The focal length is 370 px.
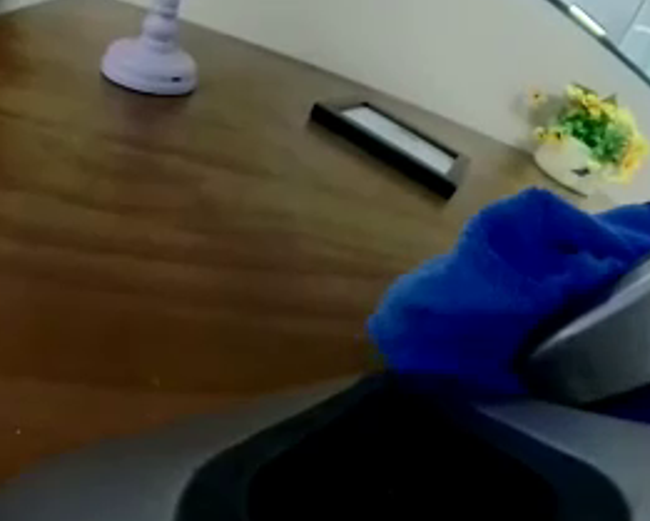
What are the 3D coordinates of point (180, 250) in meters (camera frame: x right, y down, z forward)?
(-0.064, -0.003, 0.164)

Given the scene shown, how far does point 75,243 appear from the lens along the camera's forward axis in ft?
0.472

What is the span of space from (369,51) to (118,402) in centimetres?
54.0

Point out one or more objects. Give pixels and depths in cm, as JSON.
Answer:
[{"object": "cloth", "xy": [541, 280], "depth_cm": 9.4}]

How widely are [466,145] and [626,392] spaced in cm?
46.6

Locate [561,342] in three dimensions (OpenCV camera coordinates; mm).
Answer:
(61, 24, 87)

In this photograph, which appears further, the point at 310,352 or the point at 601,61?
the point at 601,61

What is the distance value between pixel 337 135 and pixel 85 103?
204 millimetres

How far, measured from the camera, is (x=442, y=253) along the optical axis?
0.243 m

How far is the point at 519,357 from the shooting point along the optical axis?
0.097 m

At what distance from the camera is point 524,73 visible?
1.770 ft

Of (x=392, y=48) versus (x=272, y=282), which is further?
(x=392, y=48)

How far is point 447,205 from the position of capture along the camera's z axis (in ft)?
0.998

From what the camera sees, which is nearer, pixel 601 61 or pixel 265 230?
pixel 265 230

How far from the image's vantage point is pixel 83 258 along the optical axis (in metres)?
0.141

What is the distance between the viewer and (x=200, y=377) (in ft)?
0.418

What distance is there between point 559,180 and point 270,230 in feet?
1.869

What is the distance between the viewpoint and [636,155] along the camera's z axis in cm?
48.0
